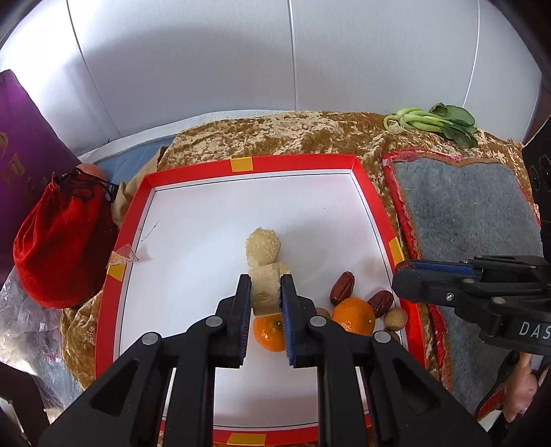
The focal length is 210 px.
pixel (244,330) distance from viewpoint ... 8.0 centimetres
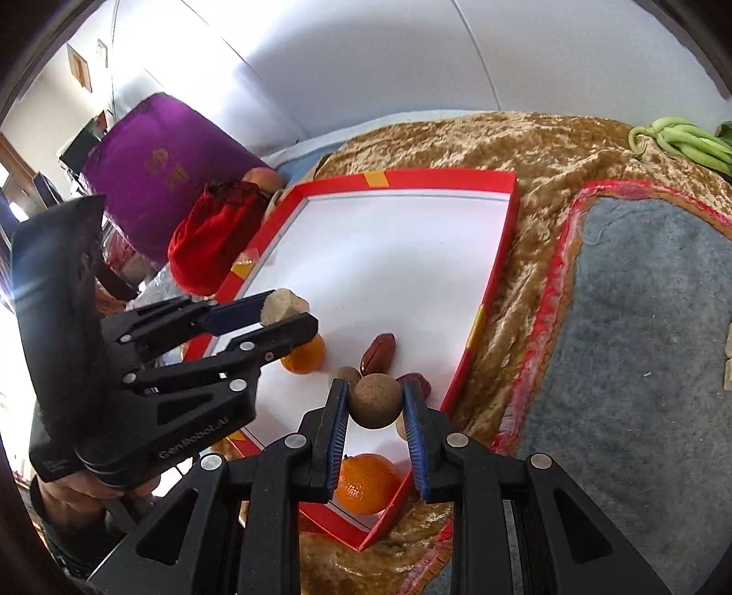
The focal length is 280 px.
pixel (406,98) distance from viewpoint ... 31.1 centimetres
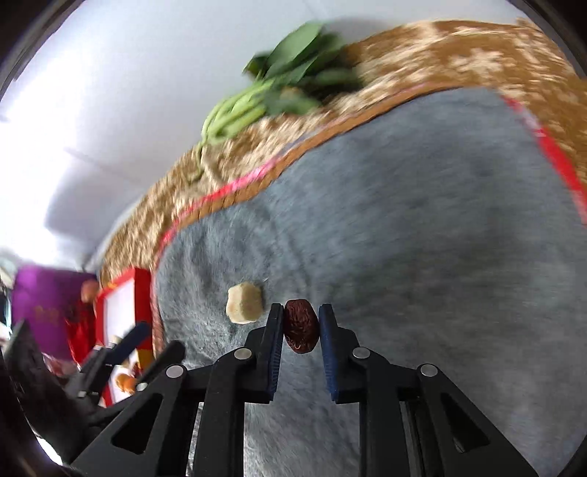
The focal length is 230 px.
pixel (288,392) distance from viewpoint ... 13.5 centimetres
